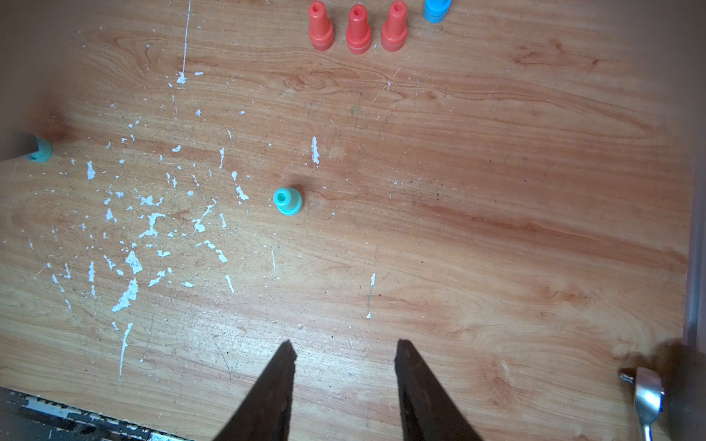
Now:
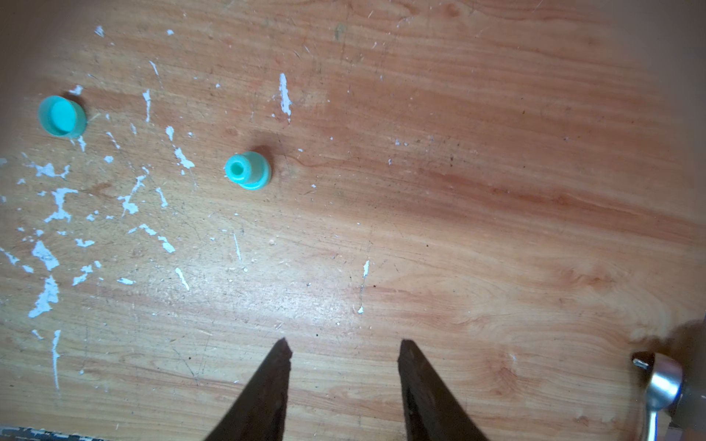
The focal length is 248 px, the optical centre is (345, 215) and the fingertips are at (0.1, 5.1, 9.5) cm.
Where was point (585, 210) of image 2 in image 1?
[551, 236]
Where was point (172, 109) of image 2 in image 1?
[237, 160]
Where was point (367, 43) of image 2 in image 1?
[373, 117]
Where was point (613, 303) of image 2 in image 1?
[591, 318]
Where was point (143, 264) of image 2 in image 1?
[202, 271]
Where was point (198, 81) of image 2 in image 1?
[257, 141]
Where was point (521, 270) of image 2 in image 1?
[503, 285]
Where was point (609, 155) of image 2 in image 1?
[563, 192]
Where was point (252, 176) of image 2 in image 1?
[290, 203]
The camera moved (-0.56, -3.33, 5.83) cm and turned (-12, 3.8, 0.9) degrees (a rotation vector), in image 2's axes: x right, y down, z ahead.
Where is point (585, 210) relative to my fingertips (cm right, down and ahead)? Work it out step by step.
Match in image 1: (551, 236)
Lens distortion: small
Without the rotation = (551, 236) rotated by (12, -3.8, -0.9) degrees = (526, 181)
Disparity in x = 526 - 585 = -59 px
Pixels from centre = 526 - 345 = 181 px
Depth = (focal length * move right - pixels from centre * move ahead) / disparity = (248 * (-0.56) - 181 * 5.83) / (-59) = (-138.88 - 1055.23) / (-59) = -1194.11 / (-59) = 20.2 cm
Right of the camera = (x - centre x) * depth / focal length = (585 - 345) * 20.2 / 248 = 19.5 cm
Down from the camera = (y - centre y) * depth / focal length = (210 - 215) * 20.2 / 248 = -0.4 cm
Offset = (right, down, depth) - fingertips = (19.5, -0.4, 20.2) - (0.1, 5.1, 9.5) = (19.4, -5.5, 10.7) cm
Between the fingers? no
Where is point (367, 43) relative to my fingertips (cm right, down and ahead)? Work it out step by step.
Match in image 1: (373, 117)
Lens distortion: small, but non-square pixels can throw off triangulation
Depth by eye: about 18.3 cm
Right of the camera: about 1.6 cm
Down from the camera: about -11.8 cm
Offset = (right, down, depth) - fingertips = (1.6, -11.8, 18.3) - (0.1, 5.1, 9.5) = (1.5, -16.9, 8.8) cm
Between the fingers? no
